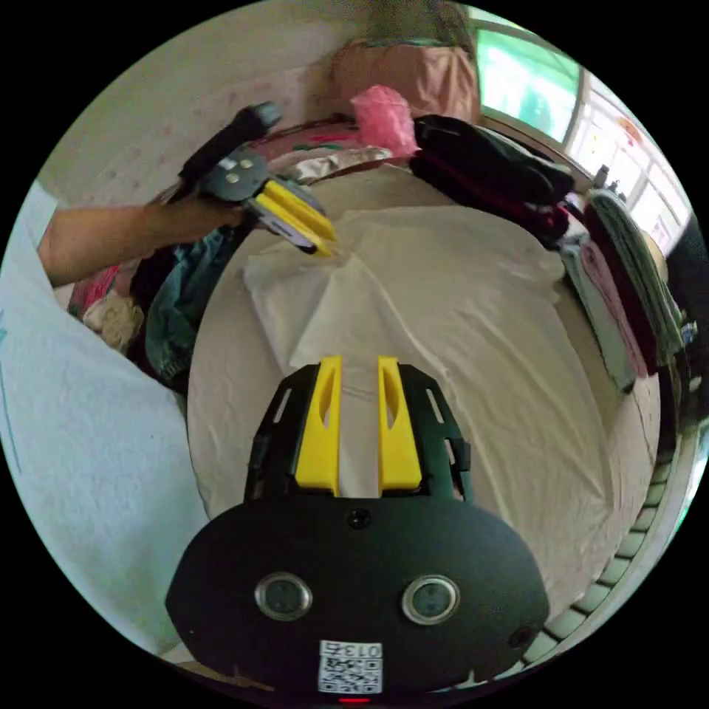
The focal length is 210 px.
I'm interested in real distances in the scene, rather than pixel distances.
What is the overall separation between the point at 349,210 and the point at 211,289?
388 mm

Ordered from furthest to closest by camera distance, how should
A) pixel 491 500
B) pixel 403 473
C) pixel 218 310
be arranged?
pixel 218 310 → pixel 491 500 → pixel 403 473

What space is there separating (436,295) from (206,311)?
0.440 meters

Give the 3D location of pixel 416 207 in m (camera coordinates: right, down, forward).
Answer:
(0.139, -0.353, 0.387)

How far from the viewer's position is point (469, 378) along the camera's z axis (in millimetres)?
291

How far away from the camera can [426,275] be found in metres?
0.346

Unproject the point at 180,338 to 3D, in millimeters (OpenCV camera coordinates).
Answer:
(-423, -55, 389)

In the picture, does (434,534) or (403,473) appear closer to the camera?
(434,534)

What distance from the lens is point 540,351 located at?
300 millimetres

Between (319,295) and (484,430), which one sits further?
(319,295)

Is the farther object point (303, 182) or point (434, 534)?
point (303, 182)

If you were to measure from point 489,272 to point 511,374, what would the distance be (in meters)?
0.214

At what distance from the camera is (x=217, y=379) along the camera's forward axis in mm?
302

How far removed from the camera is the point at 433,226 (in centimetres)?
39.2

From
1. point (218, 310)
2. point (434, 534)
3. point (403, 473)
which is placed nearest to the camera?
point (434, 534)

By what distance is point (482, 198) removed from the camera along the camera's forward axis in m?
0.360

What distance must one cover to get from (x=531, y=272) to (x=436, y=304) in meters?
0.299

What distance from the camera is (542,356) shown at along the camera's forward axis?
297 millimetres

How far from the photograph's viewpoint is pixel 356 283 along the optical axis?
1.123 feet

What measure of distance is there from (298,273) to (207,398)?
0.894ft

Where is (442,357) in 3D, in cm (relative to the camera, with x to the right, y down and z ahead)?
(13.2, -0.7, 30.2)

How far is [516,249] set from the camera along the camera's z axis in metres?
0.346

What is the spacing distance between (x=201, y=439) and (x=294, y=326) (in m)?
0.250
